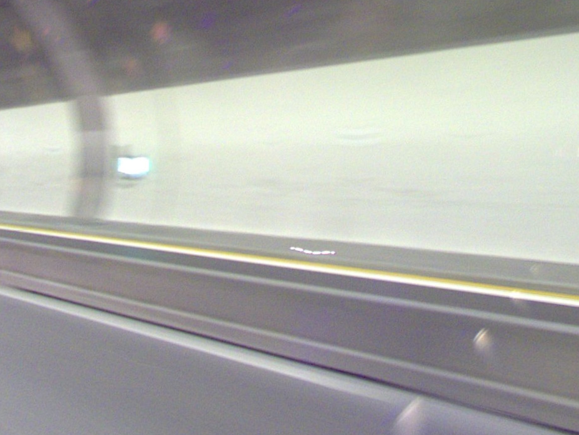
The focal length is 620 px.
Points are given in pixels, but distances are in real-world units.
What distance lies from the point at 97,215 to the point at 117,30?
4475mm

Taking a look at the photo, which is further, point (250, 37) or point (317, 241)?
point (250, 37)

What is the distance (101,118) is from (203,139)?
3.67 metres

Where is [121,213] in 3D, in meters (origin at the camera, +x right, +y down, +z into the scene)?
(-3.99, -0.11, 14.64)

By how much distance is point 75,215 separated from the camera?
15732 mm

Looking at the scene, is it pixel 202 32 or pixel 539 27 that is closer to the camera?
pixel 539 27

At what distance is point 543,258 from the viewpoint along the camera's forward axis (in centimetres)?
850

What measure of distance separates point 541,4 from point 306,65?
4053mm

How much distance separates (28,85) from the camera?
1669 cm

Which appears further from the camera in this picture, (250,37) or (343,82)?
(250,37)

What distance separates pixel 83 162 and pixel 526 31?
11463mm

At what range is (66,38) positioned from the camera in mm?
14475

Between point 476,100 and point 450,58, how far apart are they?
0.72m

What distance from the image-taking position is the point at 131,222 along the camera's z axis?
14.0 meters

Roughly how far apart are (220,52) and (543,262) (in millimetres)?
6977

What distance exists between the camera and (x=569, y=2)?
8024mm

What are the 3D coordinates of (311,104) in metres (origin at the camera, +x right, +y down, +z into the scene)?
(0.39, -1.98, 11.07)

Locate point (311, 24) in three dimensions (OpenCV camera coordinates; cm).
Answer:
(37, -320, 1035)

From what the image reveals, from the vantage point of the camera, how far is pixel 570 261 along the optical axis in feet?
27.2

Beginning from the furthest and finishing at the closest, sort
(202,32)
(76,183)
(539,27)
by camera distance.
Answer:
(76,183)
(202,32)
(539,27)

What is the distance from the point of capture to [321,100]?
35.8 feet

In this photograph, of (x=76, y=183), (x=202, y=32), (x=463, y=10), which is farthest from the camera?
(x=76, y=183)

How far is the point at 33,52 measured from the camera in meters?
15.6
